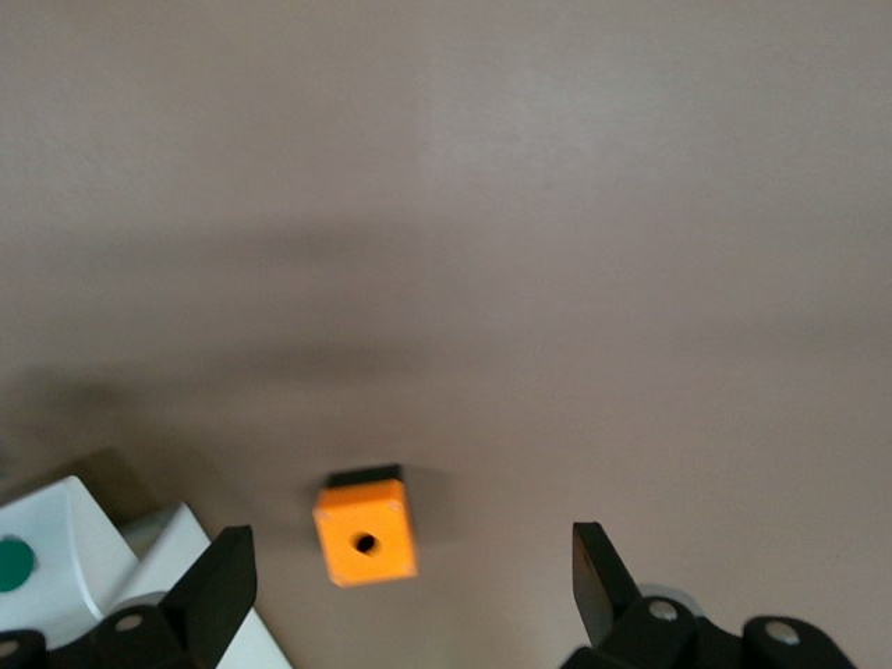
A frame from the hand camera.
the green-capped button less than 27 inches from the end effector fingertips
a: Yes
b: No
a
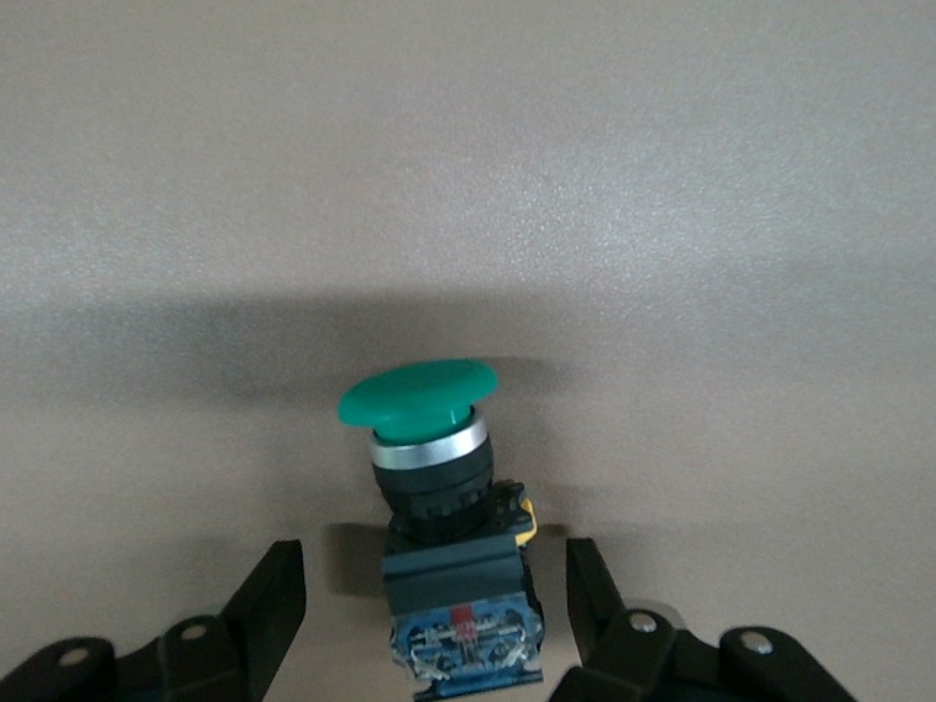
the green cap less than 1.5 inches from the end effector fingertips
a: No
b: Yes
a
